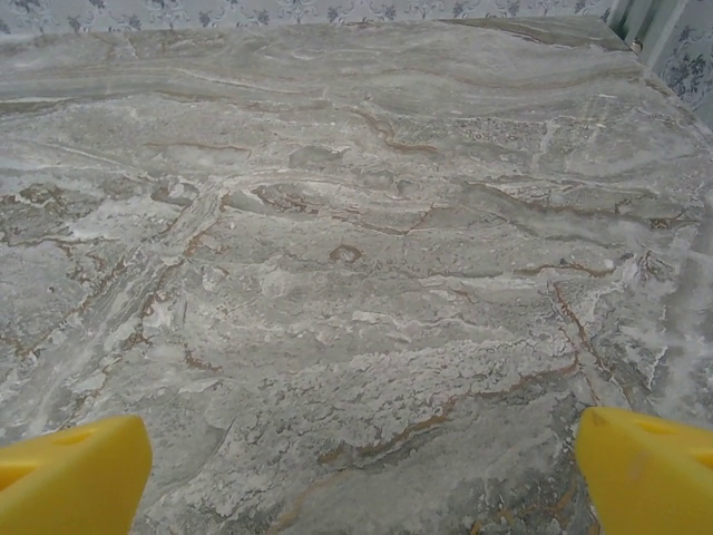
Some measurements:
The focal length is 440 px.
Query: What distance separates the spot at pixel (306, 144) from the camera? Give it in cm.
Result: Close to 26.5 centimetres.
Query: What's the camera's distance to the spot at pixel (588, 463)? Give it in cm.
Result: Roughly 9.0 centimetres from the viewpoint.
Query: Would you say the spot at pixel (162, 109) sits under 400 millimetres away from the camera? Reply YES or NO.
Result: YES
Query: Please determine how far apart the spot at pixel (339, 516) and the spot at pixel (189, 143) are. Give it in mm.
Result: Around 225 millimetres.
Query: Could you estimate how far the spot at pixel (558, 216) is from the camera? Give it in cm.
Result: Estimated at 22.4 centimetres.
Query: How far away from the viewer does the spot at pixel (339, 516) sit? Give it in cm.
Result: The spot at pixel (339, 516) sits about 13.9 centimetres away.
